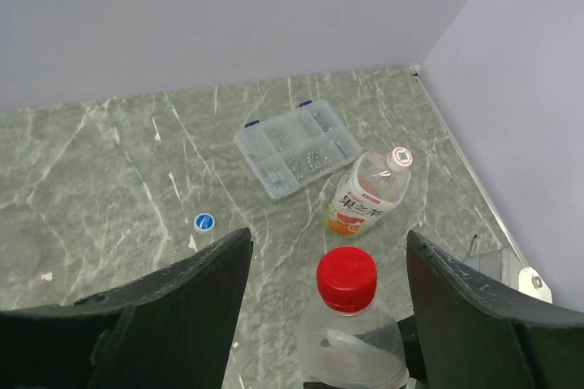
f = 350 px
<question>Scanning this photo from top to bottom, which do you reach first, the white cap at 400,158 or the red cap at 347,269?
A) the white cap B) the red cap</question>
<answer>A) the white cap</answer>
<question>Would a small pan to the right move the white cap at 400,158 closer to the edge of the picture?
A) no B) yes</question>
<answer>A) no</answer>
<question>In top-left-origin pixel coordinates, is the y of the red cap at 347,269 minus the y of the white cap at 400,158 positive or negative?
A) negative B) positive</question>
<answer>B) positive</answer>
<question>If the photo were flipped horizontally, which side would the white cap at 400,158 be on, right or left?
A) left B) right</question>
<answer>A) left</answer>
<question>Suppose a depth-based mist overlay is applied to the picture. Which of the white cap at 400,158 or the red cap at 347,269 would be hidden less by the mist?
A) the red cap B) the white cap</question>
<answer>A) the red cap</answer>
